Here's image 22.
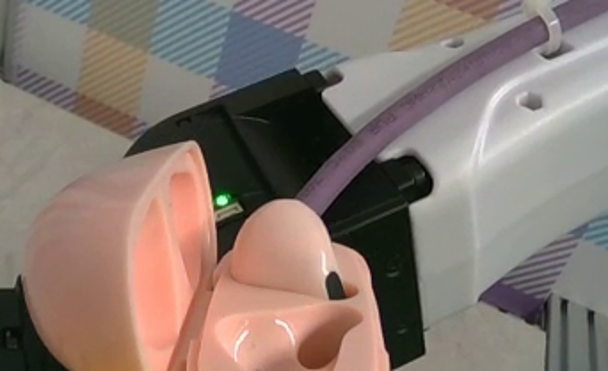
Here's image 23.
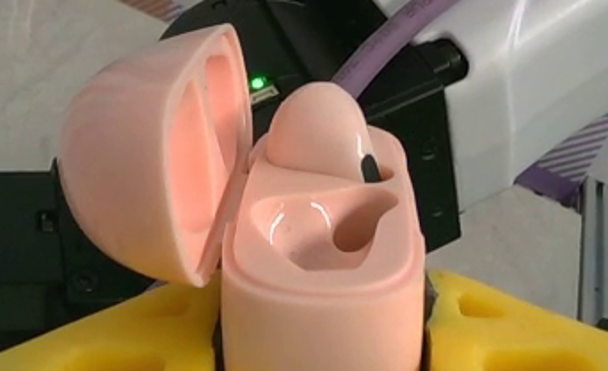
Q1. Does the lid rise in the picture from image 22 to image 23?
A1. yes

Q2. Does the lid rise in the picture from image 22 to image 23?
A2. yes

